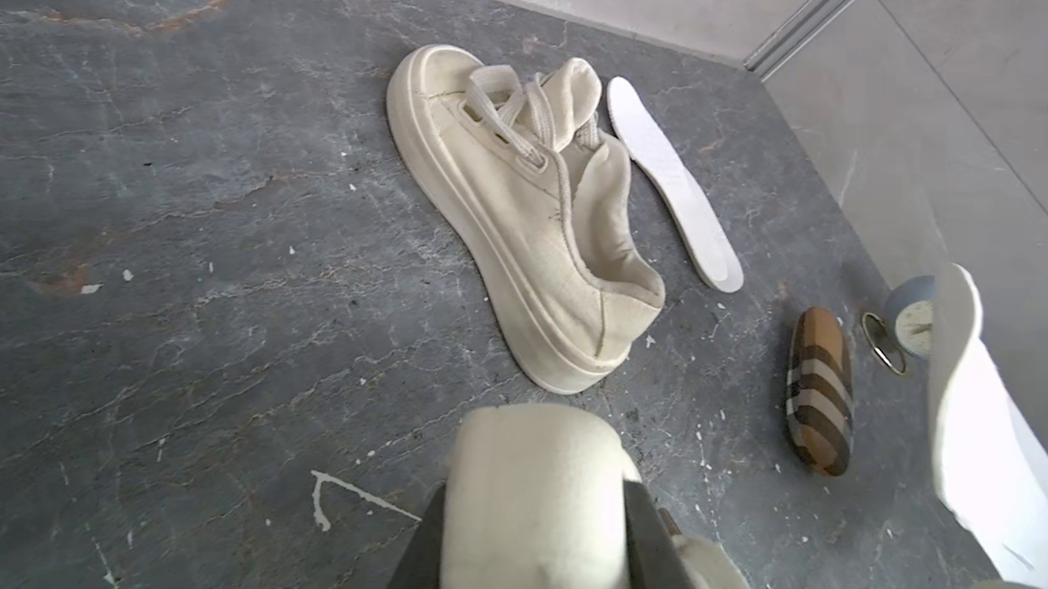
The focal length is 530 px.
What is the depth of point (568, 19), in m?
0.61
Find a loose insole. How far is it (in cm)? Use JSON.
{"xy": [676, 180], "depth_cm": 54.2}
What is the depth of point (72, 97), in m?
0.27
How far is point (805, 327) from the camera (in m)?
0.51
